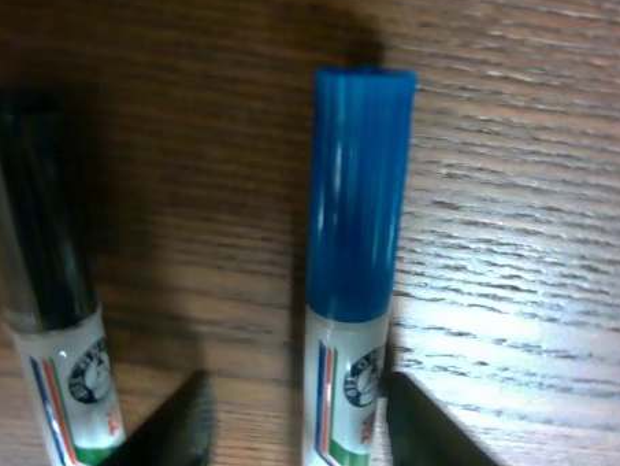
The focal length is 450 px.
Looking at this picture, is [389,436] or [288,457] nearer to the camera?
[389,436]

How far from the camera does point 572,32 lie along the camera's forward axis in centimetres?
6.9

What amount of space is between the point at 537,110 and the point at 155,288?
77 millimetres

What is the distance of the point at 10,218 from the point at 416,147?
0.215 ft

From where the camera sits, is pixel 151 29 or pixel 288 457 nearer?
pixel 151 29

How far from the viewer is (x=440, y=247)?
0.085 meters

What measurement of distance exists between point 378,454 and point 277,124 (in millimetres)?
85

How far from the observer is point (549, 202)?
0.268 ft

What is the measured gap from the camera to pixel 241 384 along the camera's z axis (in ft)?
0.329

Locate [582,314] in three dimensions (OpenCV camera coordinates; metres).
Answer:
(0.056, 0.017, 0.093)

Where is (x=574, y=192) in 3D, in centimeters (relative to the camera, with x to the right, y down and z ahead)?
(4.8, -0.7, 8.1)

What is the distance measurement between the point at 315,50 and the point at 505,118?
0.034 metres

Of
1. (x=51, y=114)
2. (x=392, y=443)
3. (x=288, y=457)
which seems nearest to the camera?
(x=51, y=114)

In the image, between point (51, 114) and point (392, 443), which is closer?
point (51, 114)

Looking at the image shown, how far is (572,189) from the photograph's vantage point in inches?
3.16

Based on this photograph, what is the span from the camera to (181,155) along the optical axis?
0.076 meters

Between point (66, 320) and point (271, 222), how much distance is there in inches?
1.54

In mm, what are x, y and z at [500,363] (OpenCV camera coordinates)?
(42, 29, 98)

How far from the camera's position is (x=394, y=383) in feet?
0.282

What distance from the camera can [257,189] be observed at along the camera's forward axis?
0.079 metres

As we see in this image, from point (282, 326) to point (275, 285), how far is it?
0.034ft

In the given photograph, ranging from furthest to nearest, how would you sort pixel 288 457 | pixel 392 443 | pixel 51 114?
1. pixel 288 457
2. pixel 392 443
3. pixel 51 114

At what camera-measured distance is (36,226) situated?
67 mm
